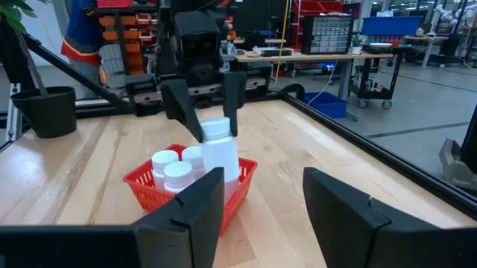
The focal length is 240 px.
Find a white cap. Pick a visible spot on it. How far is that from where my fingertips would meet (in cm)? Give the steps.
Where the fingertips would meet: pixel (262, 176), depth ≈ 10.9 cm
White cap: pixel (166, 156), depth ≈ 33.2 cm
Ahead = object depth - fingertip depth = 33.2 - 10.9 = 22.3 cm
Right of the fingertips ≈ -11.1 cm
Down from the fingertips ≈ 1.1 cm
Straight-line distance = sqrt(ahead^2 + right^2 + down^2) = sqrt(22.3^2 + (-11.1)^2 + 1.1^2) = 24.9 cm
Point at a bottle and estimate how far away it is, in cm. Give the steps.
Position in the image: (219, 144)
Edges: (204, 163), (238, 158)
Size in pixels = sqrt((238 - 204)^2 + (163 - 158)^2) = 34 px
True size ≈ 4.0 cm
Distance = focal length * true size / size in pixels = 240 * 4.0 / 34 = 28.2 cm
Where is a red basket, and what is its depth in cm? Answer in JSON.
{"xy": [153, 197], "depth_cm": 30.2}
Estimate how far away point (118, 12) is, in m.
2.18
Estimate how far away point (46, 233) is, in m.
0.03
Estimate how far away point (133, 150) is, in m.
0.49
